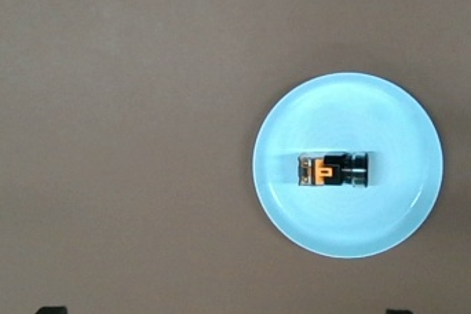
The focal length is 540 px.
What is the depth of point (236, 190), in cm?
56.2
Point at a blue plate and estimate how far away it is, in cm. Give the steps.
Position in the image: (336, 110)
Opposite edges: (254, 165), (441, 165)
Apparent span = 441 - 254 = 187 px
Real span ≈ 18.5 cm
Depth = focal length · real span / apparent span = 540 · 18.5 / 187 = 53.4 cm
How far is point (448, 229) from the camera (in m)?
0.543
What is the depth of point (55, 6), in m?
0.562
